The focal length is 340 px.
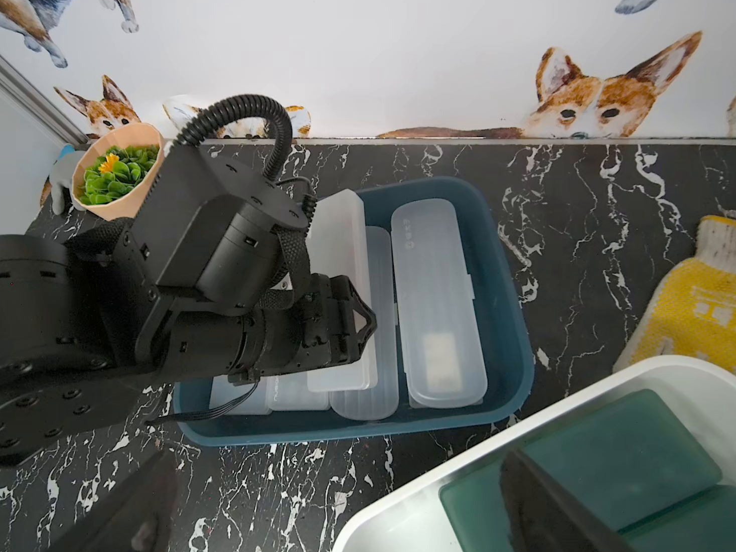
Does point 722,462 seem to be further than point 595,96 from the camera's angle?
No

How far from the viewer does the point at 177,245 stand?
13.1 cm

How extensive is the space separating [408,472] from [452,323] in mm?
147

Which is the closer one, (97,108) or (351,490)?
(351,490)

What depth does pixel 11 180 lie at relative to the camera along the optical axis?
57.6cm

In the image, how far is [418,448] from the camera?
0.351m

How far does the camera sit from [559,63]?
42.8 centimetres

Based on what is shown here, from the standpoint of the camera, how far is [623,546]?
0.066 meters

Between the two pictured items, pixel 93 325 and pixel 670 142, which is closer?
pixel 93 325

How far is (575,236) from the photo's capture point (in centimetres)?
42.1

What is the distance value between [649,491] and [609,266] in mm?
216

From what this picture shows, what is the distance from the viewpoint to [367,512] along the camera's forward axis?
0.894 ft

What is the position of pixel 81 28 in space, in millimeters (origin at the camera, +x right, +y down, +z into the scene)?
(-436, -352, 473)

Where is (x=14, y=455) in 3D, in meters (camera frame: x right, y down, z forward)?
(-0.132, 0.063, 0.114)

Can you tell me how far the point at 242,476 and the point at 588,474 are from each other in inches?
12.79

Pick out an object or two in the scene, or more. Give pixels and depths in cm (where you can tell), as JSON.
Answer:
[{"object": "frosted case", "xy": [338, 232]}, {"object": "blue bin", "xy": [512, 336], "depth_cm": 32.2}]

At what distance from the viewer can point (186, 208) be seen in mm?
131

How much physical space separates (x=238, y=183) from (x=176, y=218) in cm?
2.9
